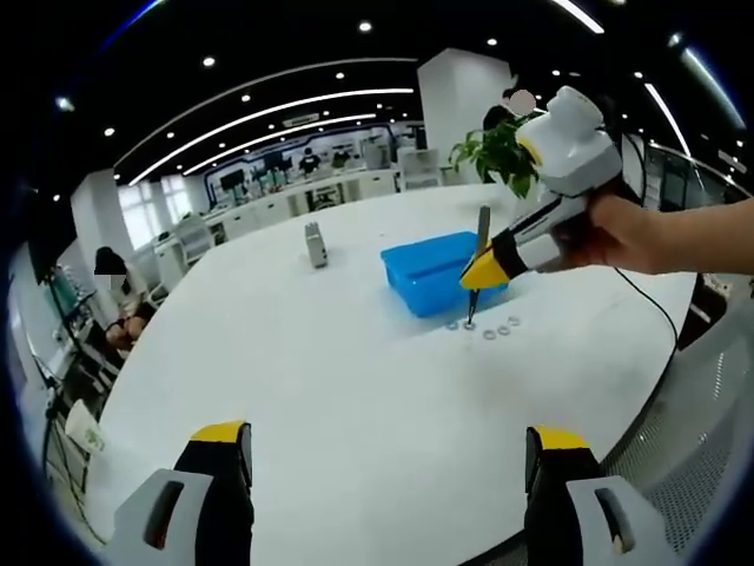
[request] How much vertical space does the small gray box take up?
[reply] roughly 67mm
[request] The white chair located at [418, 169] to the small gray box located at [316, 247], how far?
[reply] roughly 2663mm
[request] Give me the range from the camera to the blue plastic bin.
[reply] roughly 394mm
